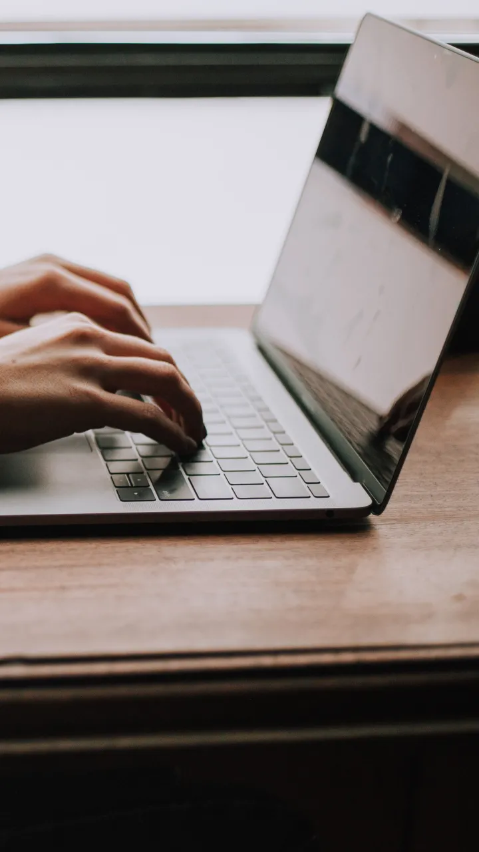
- What distance separates the laptop keyboard from the camera?
- 0.703 meters
